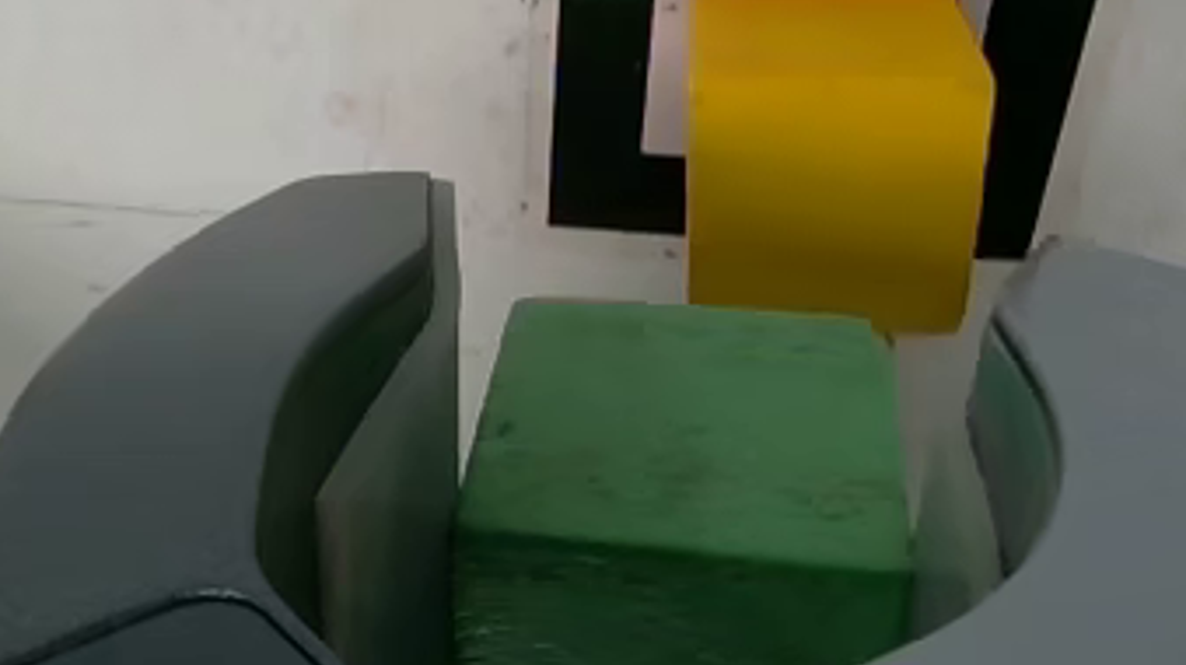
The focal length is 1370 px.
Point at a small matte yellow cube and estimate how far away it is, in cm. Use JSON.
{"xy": [837, 99], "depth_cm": 18.3}
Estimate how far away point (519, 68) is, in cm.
26.9
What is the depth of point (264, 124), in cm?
28.5
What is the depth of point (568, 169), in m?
0.28
